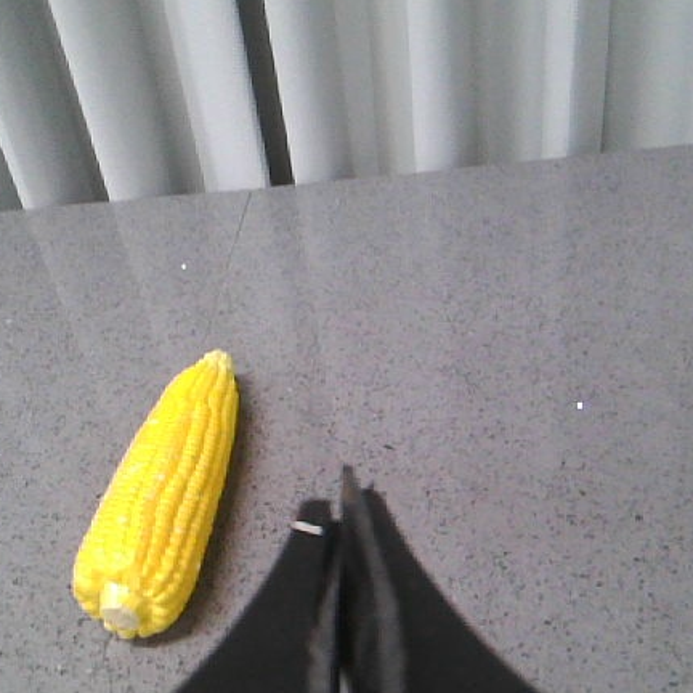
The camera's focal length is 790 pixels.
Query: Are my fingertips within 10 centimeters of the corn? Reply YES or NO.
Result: NO
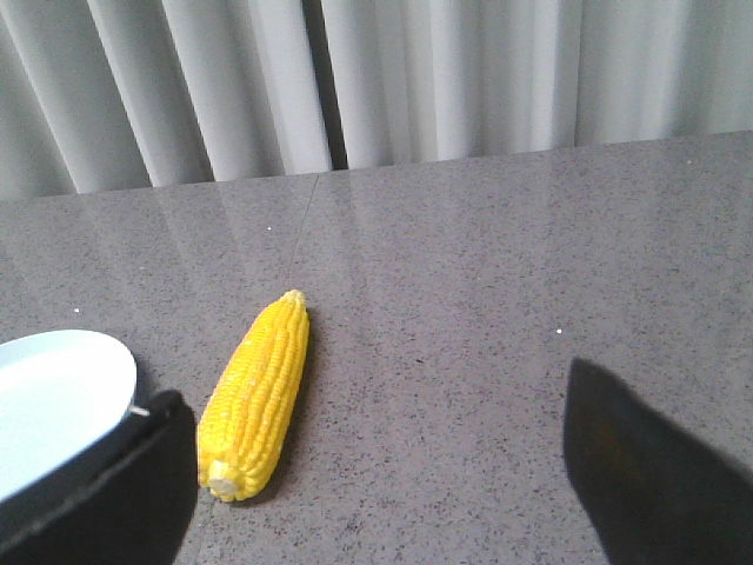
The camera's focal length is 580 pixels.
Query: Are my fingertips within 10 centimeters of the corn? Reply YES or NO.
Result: NO
